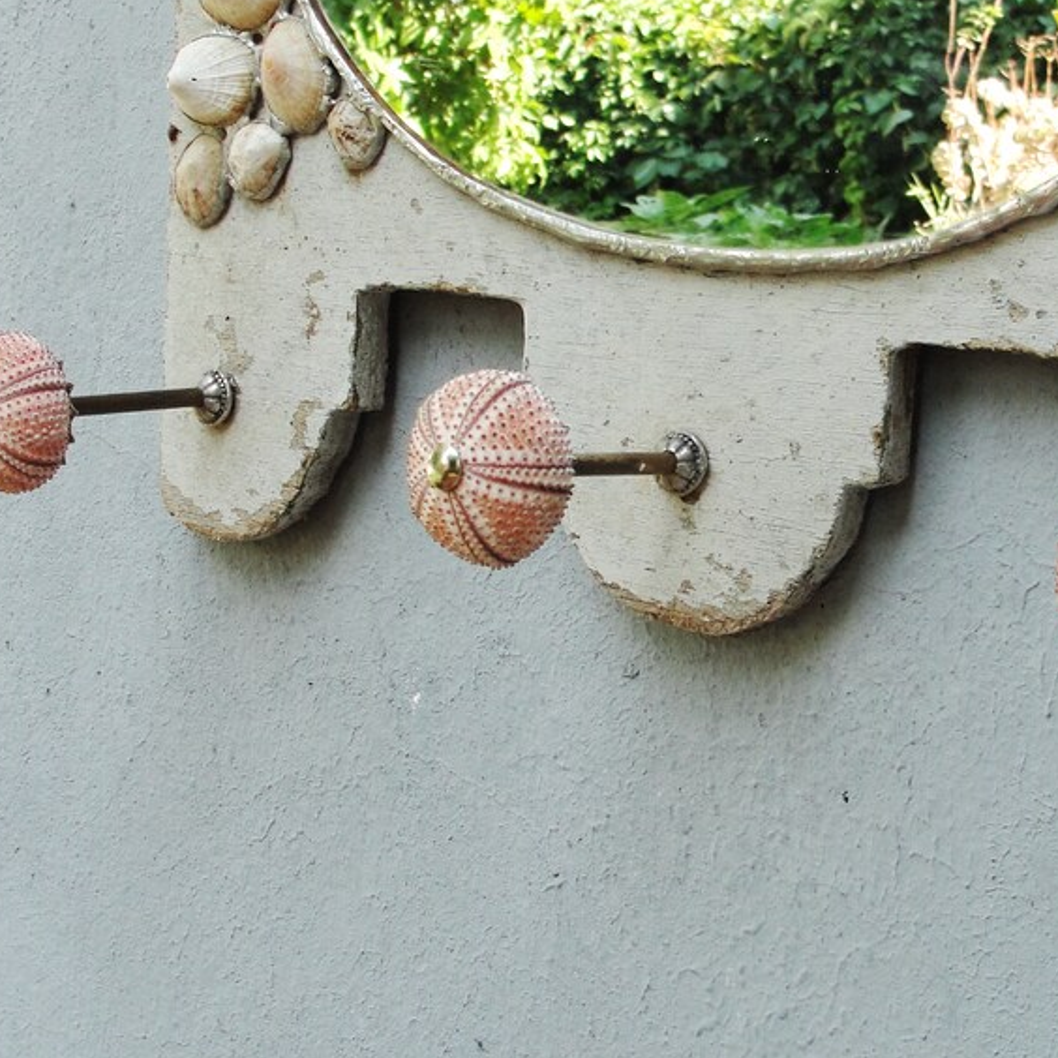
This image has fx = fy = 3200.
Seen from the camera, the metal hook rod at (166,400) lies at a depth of 799 millimetres.
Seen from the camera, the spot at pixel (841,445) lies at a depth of 697 millimetres.
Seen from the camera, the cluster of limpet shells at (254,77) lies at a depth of 804 millimetres.
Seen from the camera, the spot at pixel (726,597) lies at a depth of 714 millimetres.
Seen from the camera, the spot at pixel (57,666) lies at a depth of 891 millimetres.
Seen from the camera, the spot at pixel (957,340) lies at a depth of 678 millimetres.
